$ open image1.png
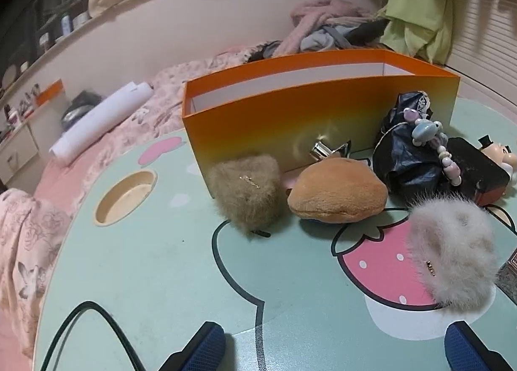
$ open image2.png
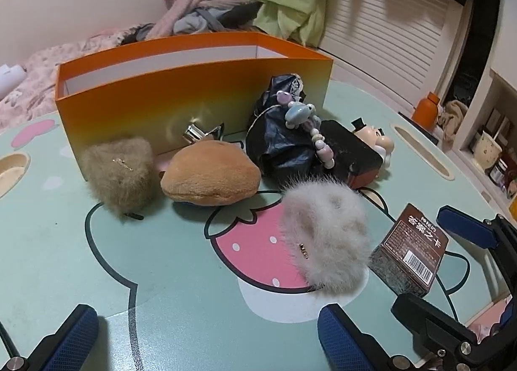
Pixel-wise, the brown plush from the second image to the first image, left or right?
right
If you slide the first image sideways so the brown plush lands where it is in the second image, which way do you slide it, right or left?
left
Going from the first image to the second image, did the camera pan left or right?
right
